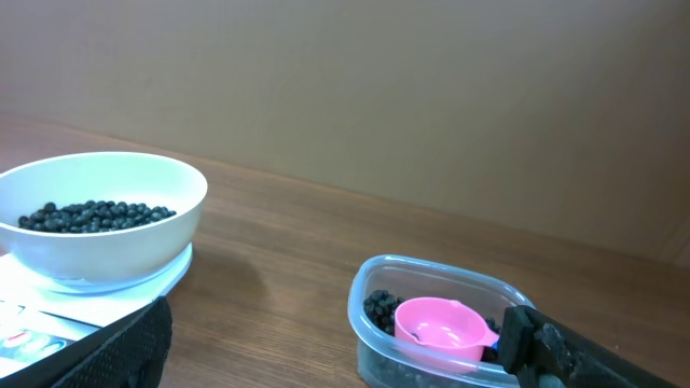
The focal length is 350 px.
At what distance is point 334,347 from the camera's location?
12.63 inches

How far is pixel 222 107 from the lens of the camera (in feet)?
2.040

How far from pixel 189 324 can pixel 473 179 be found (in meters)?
0.482

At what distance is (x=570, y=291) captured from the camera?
1.532 feet

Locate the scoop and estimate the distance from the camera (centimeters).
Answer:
(442,326), 30.8 centimeters

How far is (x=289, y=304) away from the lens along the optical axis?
0.360 metres

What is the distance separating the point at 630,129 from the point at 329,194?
0.479 metres

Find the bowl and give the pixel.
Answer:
(102,233)

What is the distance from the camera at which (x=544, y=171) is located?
57.2 cm

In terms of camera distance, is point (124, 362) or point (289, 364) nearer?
point (124, 362)

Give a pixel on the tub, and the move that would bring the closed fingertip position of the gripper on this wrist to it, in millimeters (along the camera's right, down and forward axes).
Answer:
[401,368], offset (44, 93, 159)

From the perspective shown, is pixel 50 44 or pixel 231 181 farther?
pixel 50 44

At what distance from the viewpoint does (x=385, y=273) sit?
0.332 m

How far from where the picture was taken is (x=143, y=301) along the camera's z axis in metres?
0.303

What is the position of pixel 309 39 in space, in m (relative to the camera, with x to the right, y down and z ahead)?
(-0.050, -0.245, 0.553)

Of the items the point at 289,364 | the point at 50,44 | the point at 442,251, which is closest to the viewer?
the point at 289,364

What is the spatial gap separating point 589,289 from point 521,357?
19.71 inches

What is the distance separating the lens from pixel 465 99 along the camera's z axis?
0.548 metres

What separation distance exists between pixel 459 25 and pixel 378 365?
472 mm

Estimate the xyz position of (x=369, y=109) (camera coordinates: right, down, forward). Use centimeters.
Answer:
(4.6, -13.9, 58.0)
